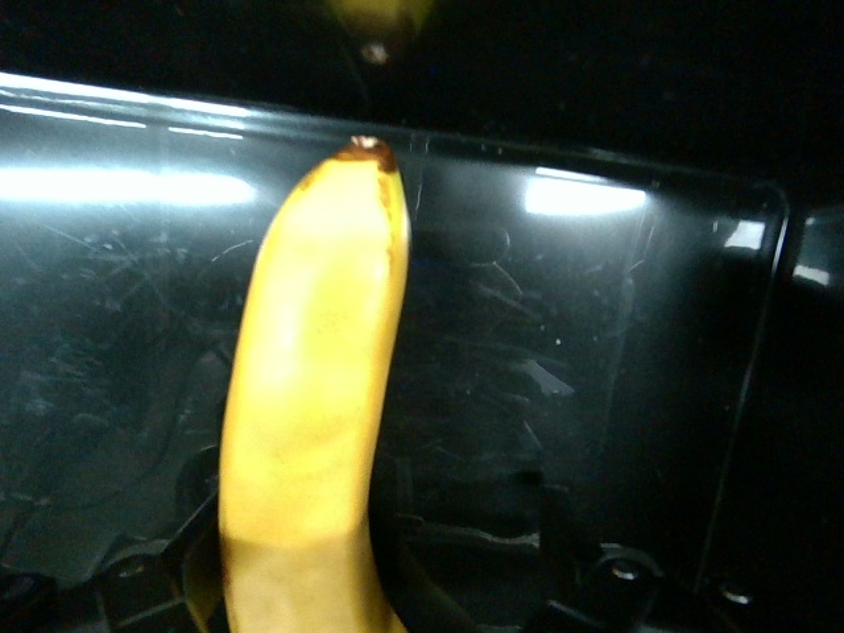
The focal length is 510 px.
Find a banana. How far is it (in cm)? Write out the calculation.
Pixel: (330, 276)
Opposite edges: (230, 384), (385, 385)
Apparent size = sqrt((385 - 230)**2 + (385 - 384)**2) = 155 px
True size ~ 3.4 cm
Distance from the camera = focal length * true size / apparent size = 510 * 3.4 / 155 = 11.2 cm
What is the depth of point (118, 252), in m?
0.142
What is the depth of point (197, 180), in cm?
13.8
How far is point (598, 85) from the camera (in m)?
0.112
